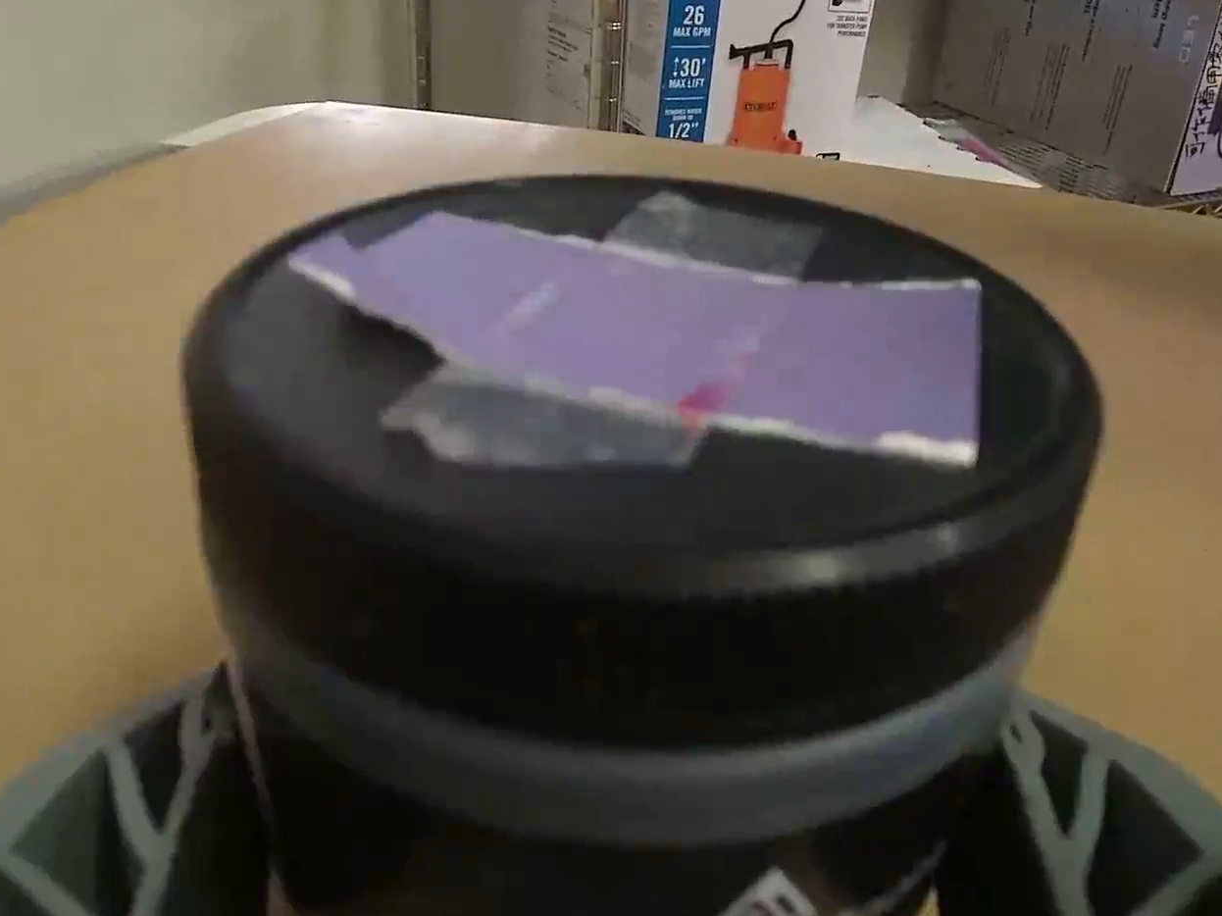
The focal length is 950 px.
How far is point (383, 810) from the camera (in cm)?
6.7
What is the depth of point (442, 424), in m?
0.065
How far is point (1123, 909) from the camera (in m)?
0.072
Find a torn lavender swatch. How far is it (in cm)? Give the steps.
Pixel: (867, 367)
Endpoints: (331, 290), (978, 374)
Size in the image = sqrt((978 - 331)**2 + (374 - 290)**2) = 652 px
Physical size ~ 5.4 cm
Distance from the camera = focal length * physical size / size in the image = 950 * 5.4 / 652 = 7.9 cm
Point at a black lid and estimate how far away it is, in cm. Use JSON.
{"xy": [762, 589], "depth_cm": 5.4}
